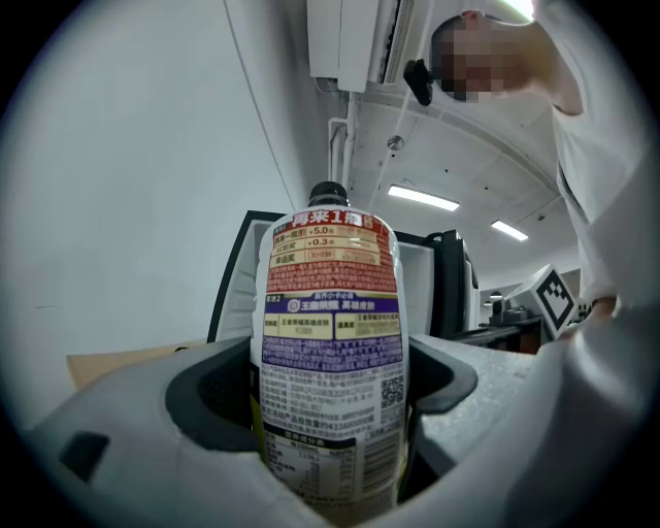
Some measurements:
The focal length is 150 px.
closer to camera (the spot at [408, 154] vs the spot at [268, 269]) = spot at [268, 269]
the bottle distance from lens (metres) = 0.058
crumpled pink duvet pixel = crumpled pink duvet not found
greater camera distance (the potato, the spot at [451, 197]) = potato not visible
